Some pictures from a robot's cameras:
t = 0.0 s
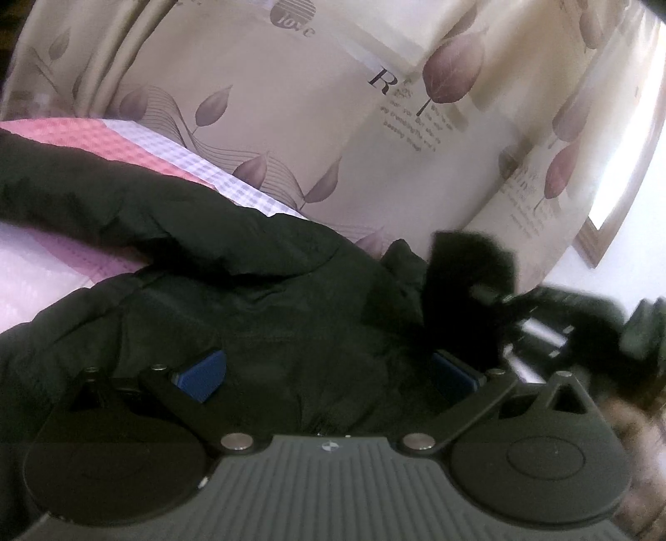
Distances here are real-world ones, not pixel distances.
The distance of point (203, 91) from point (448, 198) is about 48.1 cm.
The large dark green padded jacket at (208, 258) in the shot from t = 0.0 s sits 18.5 cm from the camera.
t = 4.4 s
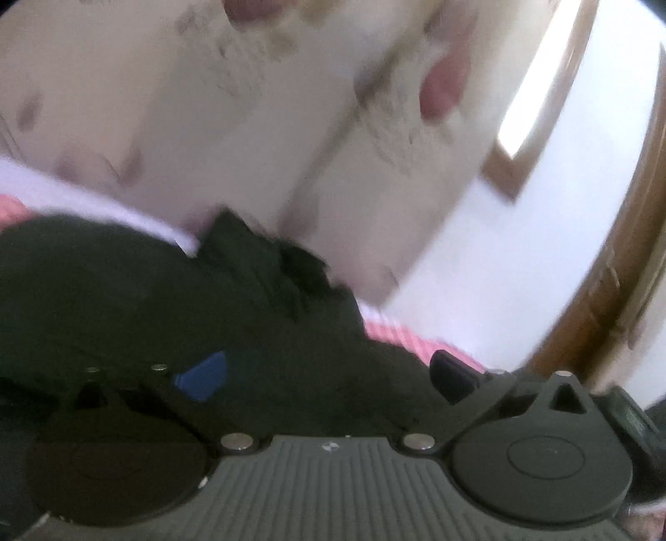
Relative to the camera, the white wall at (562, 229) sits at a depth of 61.7 cm.
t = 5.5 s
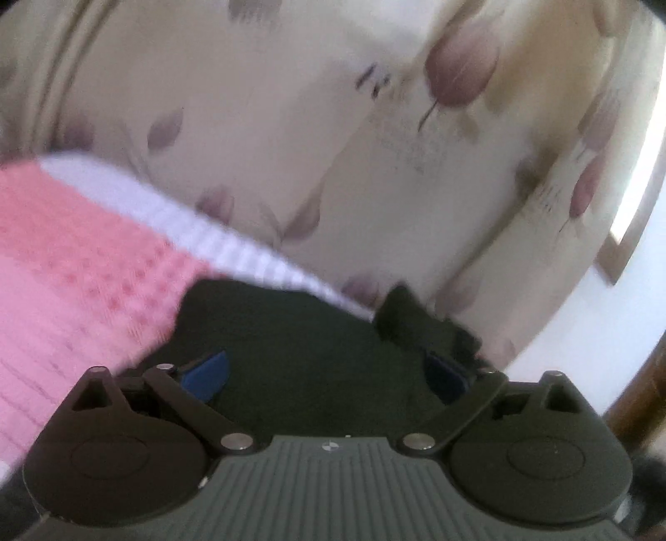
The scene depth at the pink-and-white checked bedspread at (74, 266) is 20.2 cm.
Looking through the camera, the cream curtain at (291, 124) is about 37.2 cm away.
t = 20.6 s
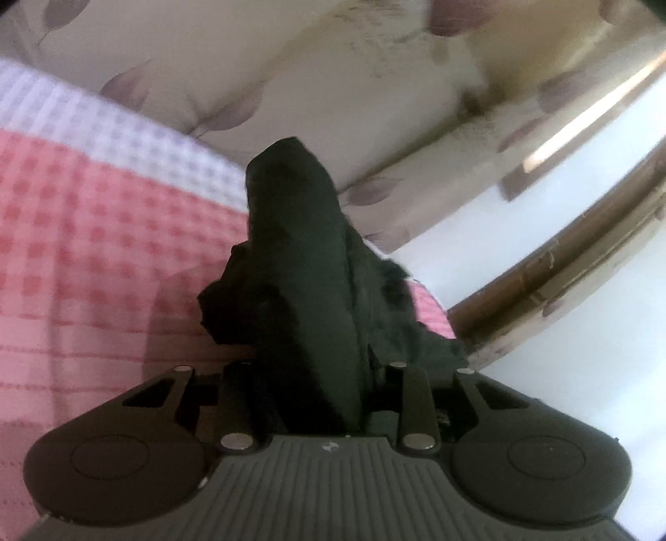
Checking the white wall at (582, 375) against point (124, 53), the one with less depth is point (124, 53).
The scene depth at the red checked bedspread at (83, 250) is 15.7 cm.
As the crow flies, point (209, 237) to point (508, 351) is 170.9 cm.
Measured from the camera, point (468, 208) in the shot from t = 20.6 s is 62.2 cm away.
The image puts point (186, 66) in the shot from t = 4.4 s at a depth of 27.5 cm.
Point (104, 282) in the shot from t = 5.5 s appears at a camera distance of 21.4 cm.
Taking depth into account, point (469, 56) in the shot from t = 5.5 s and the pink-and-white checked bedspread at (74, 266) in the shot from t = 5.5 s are 46.3 cm apart.
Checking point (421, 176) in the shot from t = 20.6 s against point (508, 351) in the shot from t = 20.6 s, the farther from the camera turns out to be point (508, 351) in the shot from t = 20.6 s.
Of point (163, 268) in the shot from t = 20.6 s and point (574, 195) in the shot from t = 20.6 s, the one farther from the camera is point (574, 195) in the shot from t = 20.6 s.
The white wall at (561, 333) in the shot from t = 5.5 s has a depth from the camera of 50.1 cm.
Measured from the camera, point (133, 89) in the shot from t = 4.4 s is 30.3 cm away.
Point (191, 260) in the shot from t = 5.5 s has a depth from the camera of 32.5 cm.
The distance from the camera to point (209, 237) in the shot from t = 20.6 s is 28.6 cm.
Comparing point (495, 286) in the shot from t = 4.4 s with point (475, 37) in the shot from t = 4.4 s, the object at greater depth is point (495, 286) in the shot from t = 4.4 s.
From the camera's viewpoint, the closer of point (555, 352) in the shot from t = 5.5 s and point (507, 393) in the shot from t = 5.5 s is point (507, 393) in the shot from t = 5.5 s.
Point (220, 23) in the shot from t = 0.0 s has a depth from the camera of 37.2 cm.
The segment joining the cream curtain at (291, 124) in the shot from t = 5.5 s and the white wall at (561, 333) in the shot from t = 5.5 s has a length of 63.3 cm.
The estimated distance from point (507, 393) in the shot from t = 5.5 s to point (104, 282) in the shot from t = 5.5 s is 28.3 cm.
